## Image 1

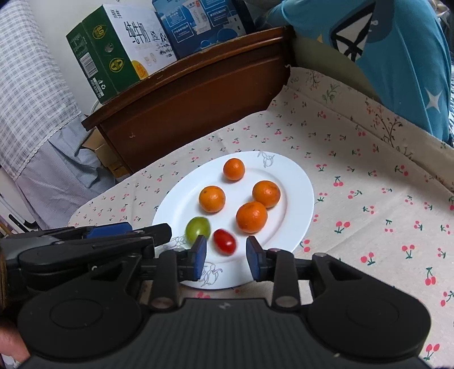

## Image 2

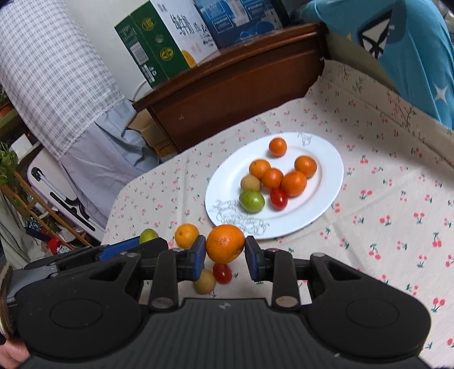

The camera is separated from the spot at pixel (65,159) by 0.605 m.
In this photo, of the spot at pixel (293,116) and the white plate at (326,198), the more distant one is the spot at pixel (293,116).
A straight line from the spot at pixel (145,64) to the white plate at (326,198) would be 0.459 m long.
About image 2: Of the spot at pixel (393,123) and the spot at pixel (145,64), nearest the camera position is the spot at pixel (393,123).
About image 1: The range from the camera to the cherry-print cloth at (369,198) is 0.188 m.
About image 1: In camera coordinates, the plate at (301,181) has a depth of 0.229 m.
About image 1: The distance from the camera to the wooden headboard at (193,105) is 0.408 m.
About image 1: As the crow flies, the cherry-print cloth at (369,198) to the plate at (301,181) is 0.081 m.
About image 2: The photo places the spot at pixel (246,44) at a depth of 0.357 m.
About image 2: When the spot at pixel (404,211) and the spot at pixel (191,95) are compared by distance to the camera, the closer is the spot at pixel (404,211).
